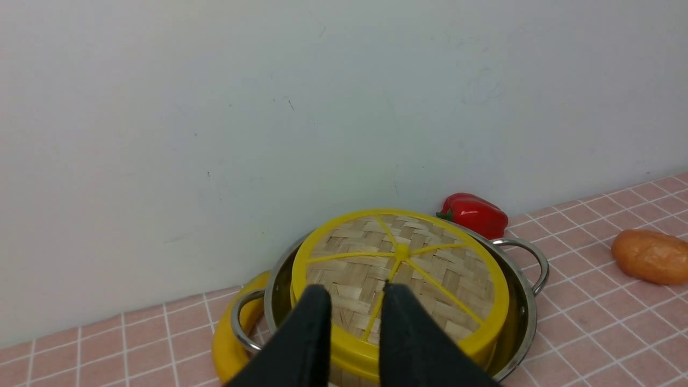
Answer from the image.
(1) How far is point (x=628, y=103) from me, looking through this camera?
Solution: I'd estimate 71.5cm.
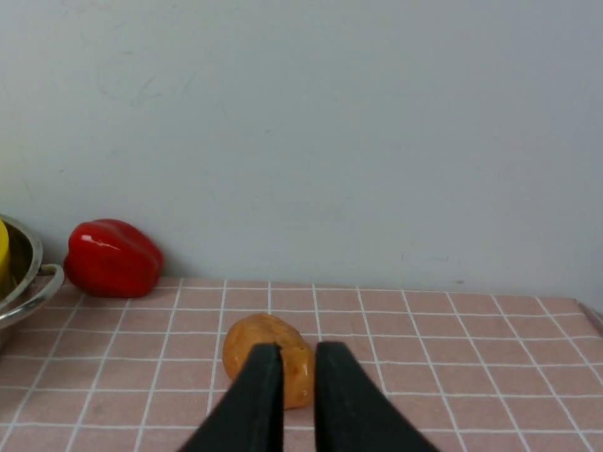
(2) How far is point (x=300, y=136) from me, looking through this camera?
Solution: I'd estimate 56.7cm.
